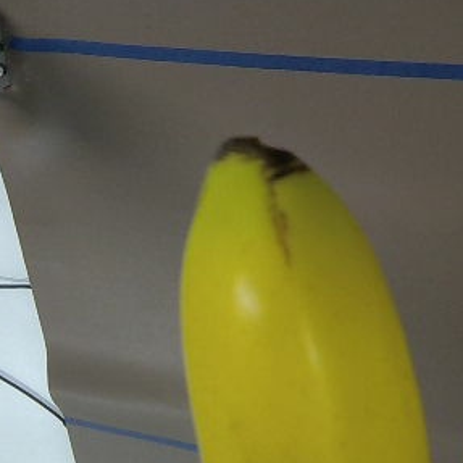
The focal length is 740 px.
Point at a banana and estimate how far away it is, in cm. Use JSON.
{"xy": [308, 418], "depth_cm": 13.1}
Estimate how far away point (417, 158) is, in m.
0.490
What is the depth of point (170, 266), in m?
0.602
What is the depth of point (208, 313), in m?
0.140
